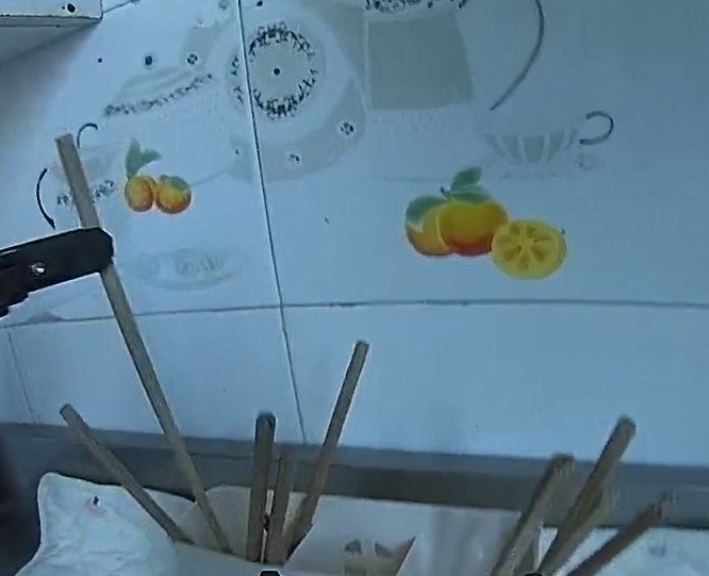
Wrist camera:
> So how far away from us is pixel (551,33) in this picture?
about 351 millimetres
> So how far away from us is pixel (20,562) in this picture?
about 579 millimetres
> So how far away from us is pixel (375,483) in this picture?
about 448 millimetres
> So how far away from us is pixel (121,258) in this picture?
about 513 millimetres
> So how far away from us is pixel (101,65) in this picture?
about 475 millimetres
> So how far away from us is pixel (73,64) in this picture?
about 484 millimetres
